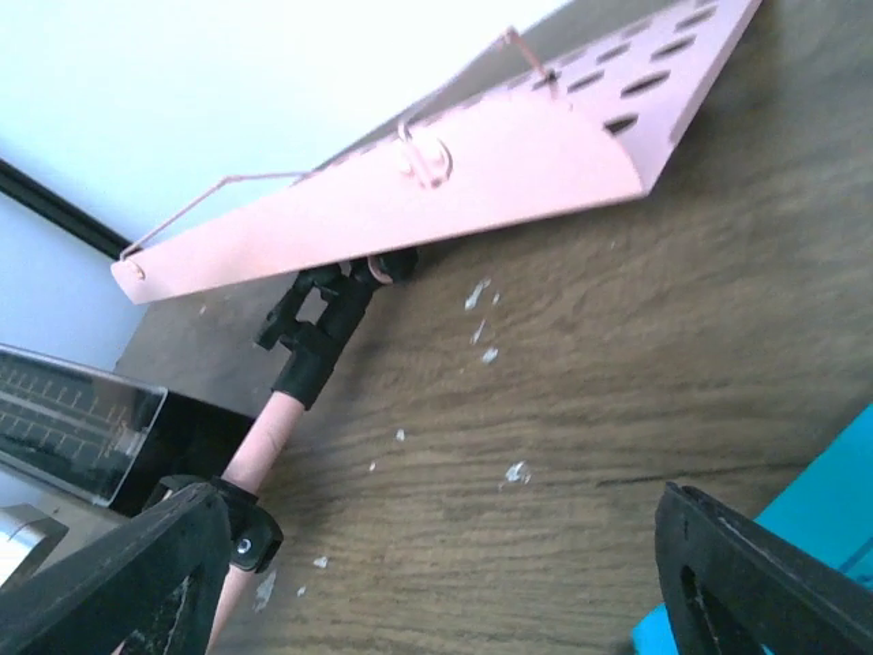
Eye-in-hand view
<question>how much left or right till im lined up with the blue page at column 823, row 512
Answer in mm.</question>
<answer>Approximately 106 mm to the right.</answer>
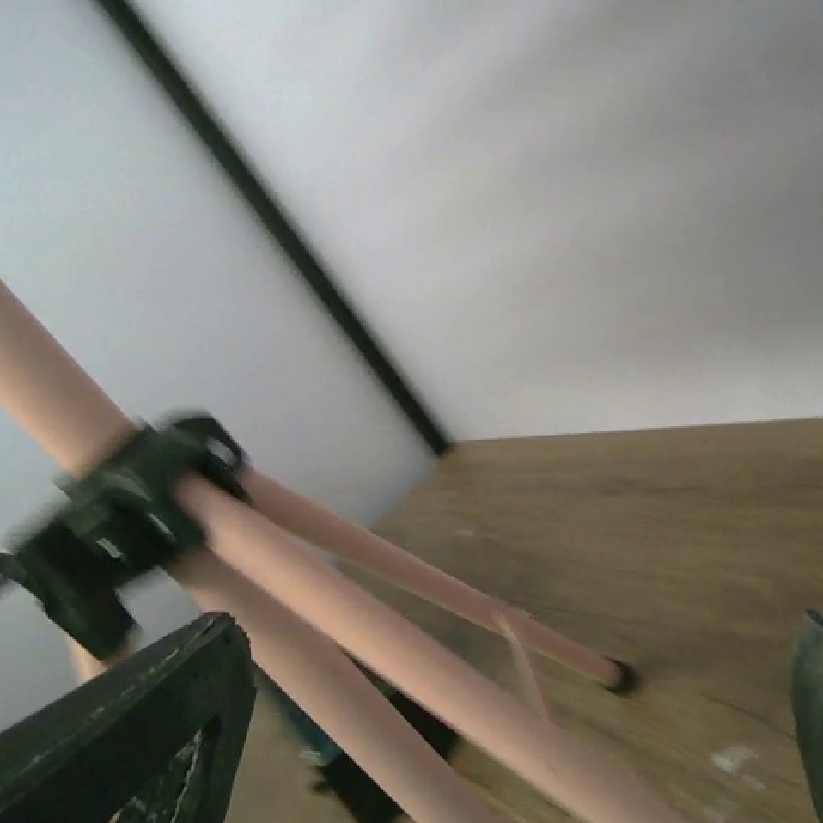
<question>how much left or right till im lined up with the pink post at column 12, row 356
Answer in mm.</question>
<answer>Approximately 120 mm to the left.</answer>
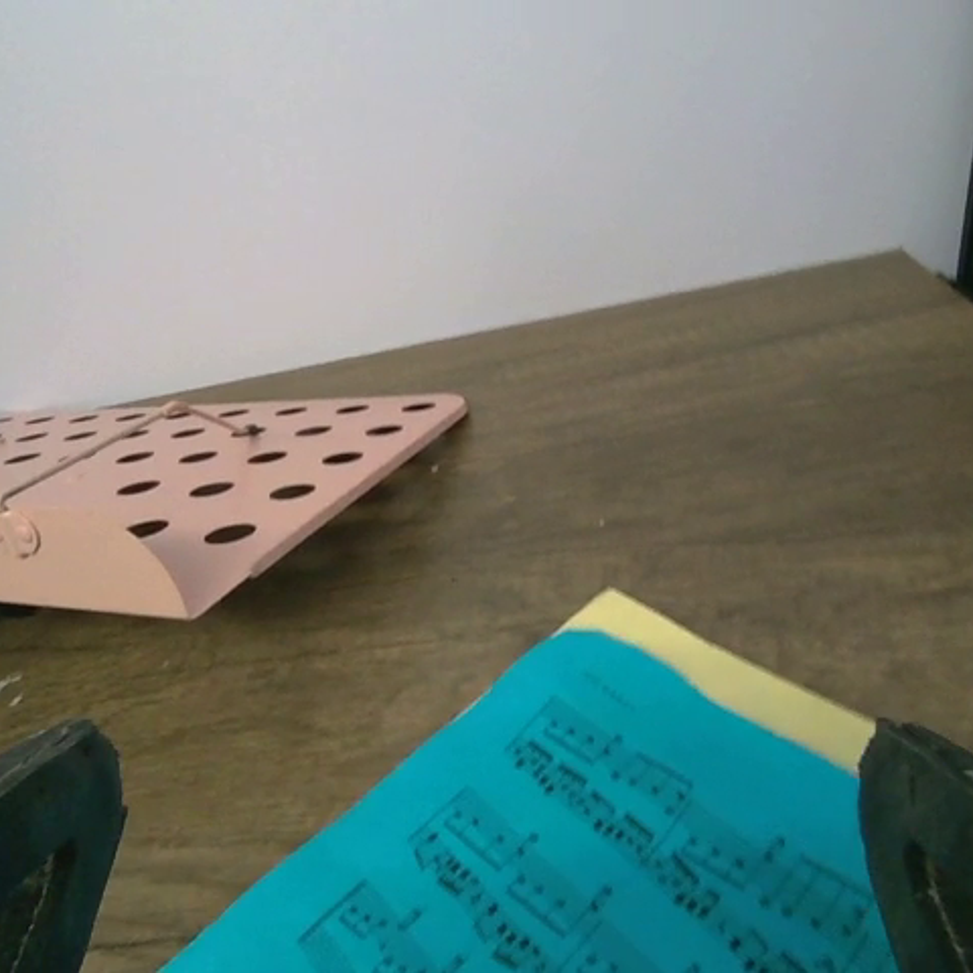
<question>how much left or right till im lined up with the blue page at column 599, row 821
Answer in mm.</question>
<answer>Approximately 32 mm to the right.</answer>
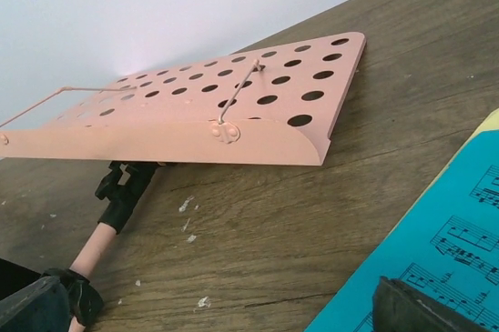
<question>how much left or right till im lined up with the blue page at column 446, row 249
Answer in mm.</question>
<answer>Approximately 135 mm to the right.</answer>
